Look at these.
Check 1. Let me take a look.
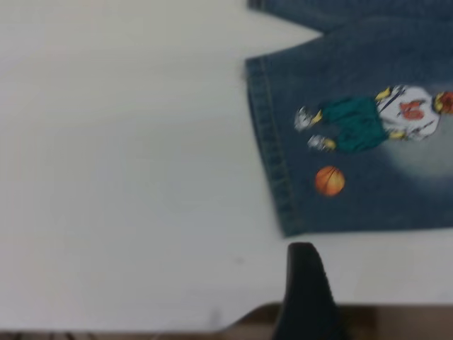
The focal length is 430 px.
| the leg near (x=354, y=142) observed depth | 0.384 metres. |
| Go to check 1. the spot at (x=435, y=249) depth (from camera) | 0.344 metres. |
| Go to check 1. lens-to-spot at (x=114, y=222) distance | 0.369 metres. |
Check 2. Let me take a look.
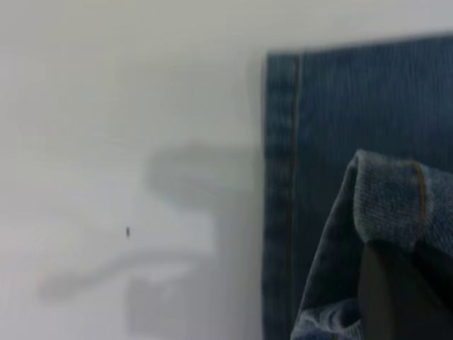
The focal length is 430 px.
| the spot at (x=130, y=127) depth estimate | 0.205 metres. |
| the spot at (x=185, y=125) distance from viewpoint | 0.204 metres. |
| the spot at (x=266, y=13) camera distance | 0.216 metres. |
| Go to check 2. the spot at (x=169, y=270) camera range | 0.191 metres. |
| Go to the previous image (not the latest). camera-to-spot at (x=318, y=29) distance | 0.431 metres. |
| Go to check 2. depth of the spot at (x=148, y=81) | 0.209 metres. |
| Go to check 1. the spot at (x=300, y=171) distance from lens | 0.376 metres. |
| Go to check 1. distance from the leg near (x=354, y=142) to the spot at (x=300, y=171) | 0.056 metres. |
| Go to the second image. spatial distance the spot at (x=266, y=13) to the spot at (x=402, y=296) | 0.162 metres. |
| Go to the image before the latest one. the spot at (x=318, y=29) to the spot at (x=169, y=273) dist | 0.274 metres. |
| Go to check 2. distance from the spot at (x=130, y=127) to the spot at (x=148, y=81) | 0.024 metres. |
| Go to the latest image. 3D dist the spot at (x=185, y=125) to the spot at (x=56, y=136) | 0.061 metres. |
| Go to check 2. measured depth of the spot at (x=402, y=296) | 0.095 metres. |
